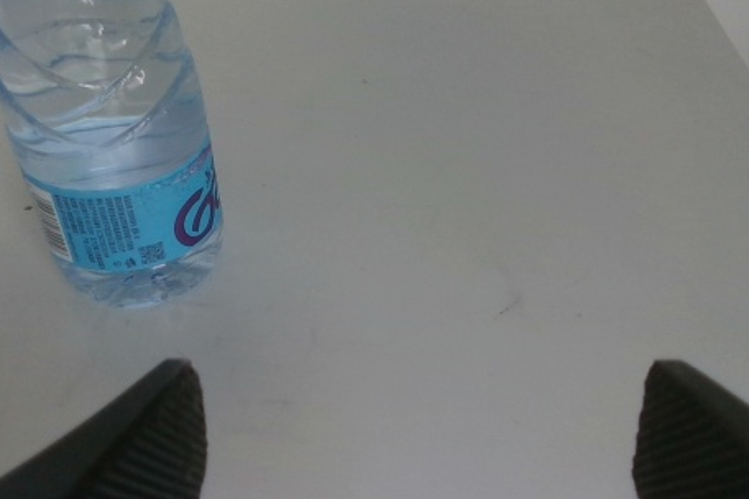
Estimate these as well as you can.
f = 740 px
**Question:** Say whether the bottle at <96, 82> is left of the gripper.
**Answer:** Yes.

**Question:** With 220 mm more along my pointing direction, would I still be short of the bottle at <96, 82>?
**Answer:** No.

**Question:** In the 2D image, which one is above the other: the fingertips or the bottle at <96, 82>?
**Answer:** The bottle at <96, 82>.

